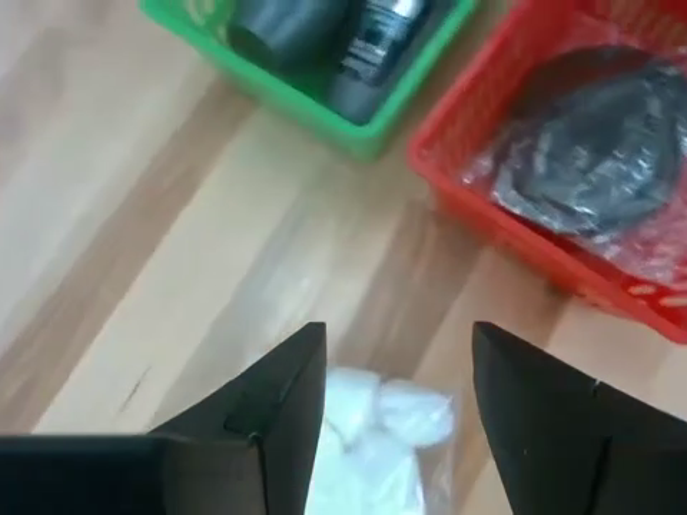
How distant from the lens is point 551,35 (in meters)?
0.211

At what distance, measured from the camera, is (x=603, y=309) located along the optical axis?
192 millimetres

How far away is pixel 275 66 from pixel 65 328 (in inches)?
6.00

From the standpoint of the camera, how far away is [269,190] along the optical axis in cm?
22.4

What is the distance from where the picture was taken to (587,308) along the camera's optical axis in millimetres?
197

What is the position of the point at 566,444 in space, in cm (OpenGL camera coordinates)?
(3.2, -2.7, -6.5)

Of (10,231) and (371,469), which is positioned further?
(10,231)

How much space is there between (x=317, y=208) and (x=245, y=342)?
6.9cm

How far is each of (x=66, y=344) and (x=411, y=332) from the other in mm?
157

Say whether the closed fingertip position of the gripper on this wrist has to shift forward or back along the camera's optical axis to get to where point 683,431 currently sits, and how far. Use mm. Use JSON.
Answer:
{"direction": "back", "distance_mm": 51}

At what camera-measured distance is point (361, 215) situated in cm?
21.6

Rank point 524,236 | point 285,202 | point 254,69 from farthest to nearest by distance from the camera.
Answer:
point 285,202 > point 254,69 > point 524,236

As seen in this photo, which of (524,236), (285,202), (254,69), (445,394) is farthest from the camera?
(285,202)

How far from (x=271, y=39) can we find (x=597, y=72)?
14.4 centimetres

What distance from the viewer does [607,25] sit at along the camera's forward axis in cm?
21.9

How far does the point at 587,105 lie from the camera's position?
193 millimetres

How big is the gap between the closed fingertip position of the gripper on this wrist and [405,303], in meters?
0.097

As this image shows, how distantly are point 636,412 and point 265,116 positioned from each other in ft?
0.688

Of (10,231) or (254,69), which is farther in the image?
(10,231)

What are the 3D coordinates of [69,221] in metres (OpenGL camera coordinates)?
(-0.133, 0.018, -0.230)

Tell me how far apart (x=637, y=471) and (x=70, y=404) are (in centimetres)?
22.4

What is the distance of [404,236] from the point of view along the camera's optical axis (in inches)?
8.35

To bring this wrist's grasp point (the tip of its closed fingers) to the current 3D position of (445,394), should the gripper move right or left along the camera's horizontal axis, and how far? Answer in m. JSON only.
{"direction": "right", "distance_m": 0.029}

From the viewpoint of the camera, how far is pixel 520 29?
0.572 feet

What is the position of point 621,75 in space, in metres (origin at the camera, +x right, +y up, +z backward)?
(0.121, 0.079, -0.195)

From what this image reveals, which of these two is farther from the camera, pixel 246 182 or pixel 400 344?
pixel 246 182

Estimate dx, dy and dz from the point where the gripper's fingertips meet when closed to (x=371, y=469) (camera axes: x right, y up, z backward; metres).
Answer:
(-0.005, -0.056, -0.057)
